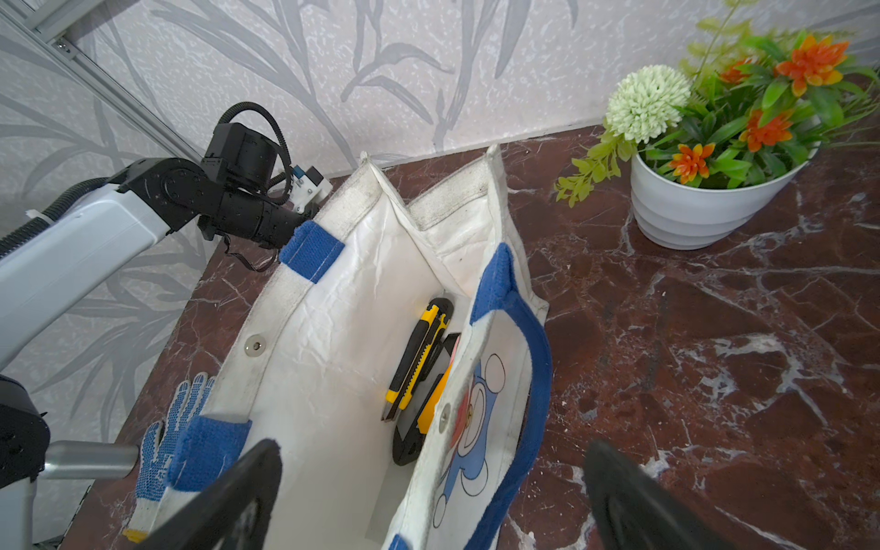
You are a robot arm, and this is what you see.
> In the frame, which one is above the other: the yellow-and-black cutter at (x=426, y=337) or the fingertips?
The yellow-and-black cutter at (x=426, y=337).
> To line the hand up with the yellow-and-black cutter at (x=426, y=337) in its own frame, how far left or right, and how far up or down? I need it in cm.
Left: 0.7 centimetres; down: 14.9 centimetres.
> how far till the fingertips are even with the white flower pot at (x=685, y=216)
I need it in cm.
23.1 centimetres.
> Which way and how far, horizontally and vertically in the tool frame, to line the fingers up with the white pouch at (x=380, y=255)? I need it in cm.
Left: 4.8 centimetres; down: 2.4 centimetres.
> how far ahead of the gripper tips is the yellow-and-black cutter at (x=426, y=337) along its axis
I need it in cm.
25.5 centimetres.
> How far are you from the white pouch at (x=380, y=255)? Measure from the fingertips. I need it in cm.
21.3 centimetres.
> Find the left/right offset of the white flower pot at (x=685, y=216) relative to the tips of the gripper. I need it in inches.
Right: 9.7 inches.
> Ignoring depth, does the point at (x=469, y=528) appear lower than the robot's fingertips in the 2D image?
Yes.
